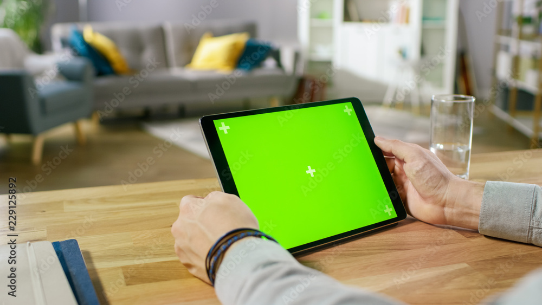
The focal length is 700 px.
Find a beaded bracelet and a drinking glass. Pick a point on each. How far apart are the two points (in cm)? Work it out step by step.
Beaded bracelet: at (225, 245), depth ≈ 85.8 cm
Drinking glass: at (452, 131), depth ≈ 101.5 cm
Difference in the image plane ≈ 35.2 cm
Depth difference = 101.5 - 85.8 = 15.7 cm
Straight-line distance = sqrt(difference in the image plane^2 + depth difference^2) = sqrt(35.2^2 + 15.7^2) = 38.5 cm
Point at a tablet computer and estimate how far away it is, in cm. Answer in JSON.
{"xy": [305, 170], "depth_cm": 92.5}
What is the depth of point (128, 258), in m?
0.903
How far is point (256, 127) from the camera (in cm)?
92.4
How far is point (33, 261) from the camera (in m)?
0.874
